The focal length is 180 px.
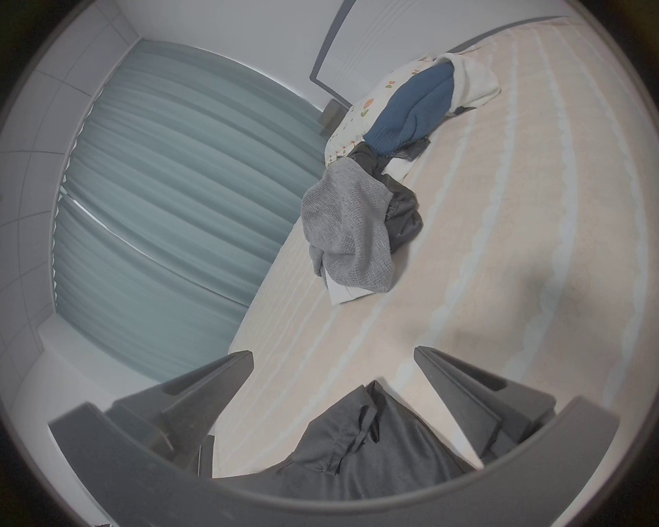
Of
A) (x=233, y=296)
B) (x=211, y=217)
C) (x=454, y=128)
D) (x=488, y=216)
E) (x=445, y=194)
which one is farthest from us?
(x=233, y=296)

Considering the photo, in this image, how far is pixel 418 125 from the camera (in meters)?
0.258

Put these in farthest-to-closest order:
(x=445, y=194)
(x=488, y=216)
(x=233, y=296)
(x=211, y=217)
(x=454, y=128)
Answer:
(x=233, y=296) > (x=211, y=217) > (x=454, y=128) > (x=445, y=194) > (x=488, y=216)

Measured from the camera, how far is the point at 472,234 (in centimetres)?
14.7

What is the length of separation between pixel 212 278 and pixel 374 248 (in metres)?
1.488

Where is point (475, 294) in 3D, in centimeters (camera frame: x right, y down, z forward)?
(12.6, 2.6, 12.4)

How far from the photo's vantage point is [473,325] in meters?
0.115

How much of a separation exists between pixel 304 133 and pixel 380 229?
4.672 feet

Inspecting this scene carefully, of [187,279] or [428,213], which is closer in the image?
[428,213]

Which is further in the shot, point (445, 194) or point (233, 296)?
point (233, 296)

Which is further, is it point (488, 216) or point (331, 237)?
point (331, 237)

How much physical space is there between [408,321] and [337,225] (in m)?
0.144

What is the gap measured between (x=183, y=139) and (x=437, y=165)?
1.627m

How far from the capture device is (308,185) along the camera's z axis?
132.3 cm

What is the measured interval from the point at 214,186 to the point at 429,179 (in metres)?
1.396

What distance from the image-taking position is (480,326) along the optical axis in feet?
0.361

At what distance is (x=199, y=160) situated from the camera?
100.9cm

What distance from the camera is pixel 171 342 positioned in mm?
1306

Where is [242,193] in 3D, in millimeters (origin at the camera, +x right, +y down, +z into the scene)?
(-642, -525, 1189)

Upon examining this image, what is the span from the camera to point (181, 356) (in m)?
1.377

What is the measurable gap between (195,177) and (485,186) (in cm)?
156.3

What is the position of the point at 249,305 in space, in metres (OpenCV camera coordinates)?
(-0.692, 0.358, 1.448)

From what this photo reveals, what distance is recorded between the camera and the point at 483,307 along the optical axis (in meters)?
0.114
